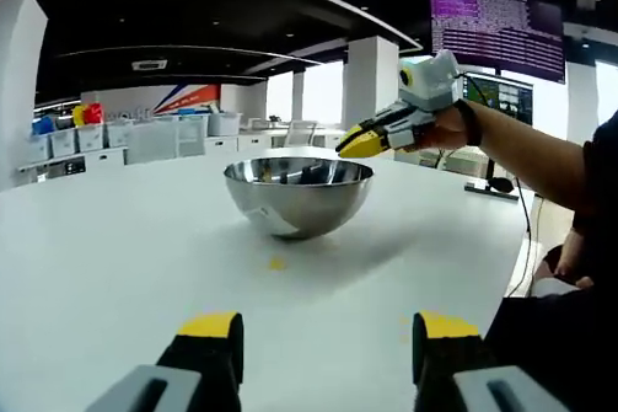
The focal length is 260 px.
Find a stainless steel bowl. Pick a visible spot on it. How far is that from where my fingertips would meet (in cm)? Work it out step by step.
Where the fingertips would meet: at (325, 291), depth ≈ 12.4 cm
Stainless steel bowl: at (294, 198), depth ≈ 26.4 cm
Ahead = object depth − fingertip depth = 26.4 − 12.4 = 14.0 cm
Right of the fingertips ≈ -3.4 cm
Down from the fingertips ≈ -4.3 cm
Distance = √(ahead² + right² + down²) = √(14.0² + (-3.4)² + (-4.3)²) = 15.0 cm
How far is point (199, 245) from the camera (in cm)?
30.2
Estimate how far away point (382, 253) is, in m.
0.31
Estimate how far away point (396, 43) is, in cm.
435.1
